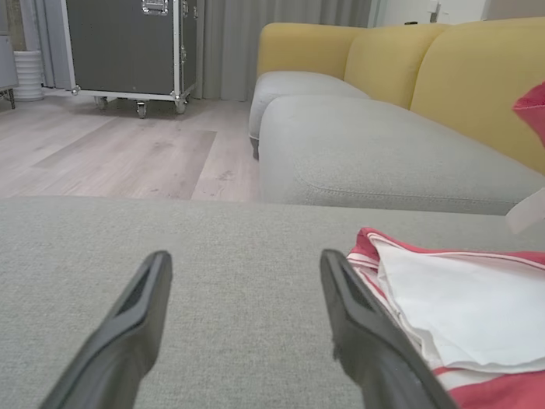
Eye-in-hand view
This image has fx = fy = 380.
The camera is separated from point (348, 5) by 3419 mm.
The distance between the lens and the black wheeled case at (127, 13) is 2330 mm.
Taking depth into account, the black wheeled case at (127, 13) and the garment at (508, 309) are 2635 mm apart.
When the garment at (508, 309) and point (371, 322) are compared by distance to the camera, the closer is point (371, 322).
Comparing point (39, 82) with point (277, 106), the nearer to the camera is point (277, 106).
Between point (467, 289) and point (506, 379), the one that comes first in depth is point (506, 379).
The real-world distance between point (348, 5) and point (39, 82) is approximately 2625 mm.
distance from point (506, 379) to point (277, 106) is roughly 1317 mm
